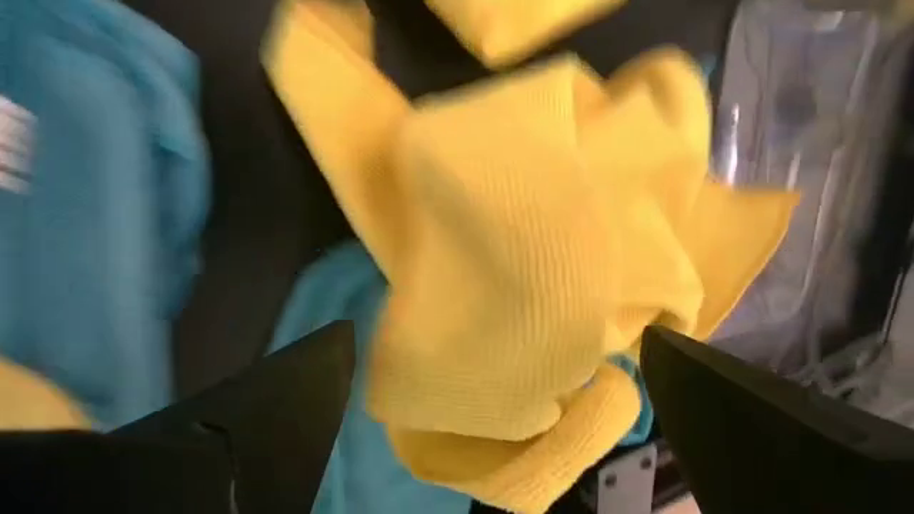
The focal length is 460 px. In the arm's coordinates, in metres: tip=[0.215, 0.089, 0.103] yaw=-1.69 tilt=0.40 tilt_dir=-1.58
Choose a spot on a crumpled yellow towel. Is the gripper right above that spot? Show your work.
Crumpled yellow towel: pixel (529, 230)
Spot straight below the gripper: (465, 301)
Error right in the picture: about 0.017 m
Error up in the picture: about 0.019 m
Picture right, in the arm's axes = (cos(yaw), sin(yaw)) = (cos(-1.69), sin(-1.69)) = (-0.119, -0.993)
Picture up, in the arm's axes = (-sin(yaw), cos(yaw)) = (0.993, -0.119)
Move = error right * picture right + error up * picture up = 0.017 * (-0.119, -0.993) + 0.019 * (0.993, -0.119) = (0.017, -0.019) m
Goal = tip + move = (0.215, 0.089) + (0.017, -0.019) = (0.232, 0.070) m
Length of the move = sqrt(0.017^2 + (-0.019)^2) = 0.025 m
Lined up (within 0.02 m)? 0.025 >= 0.02, so no
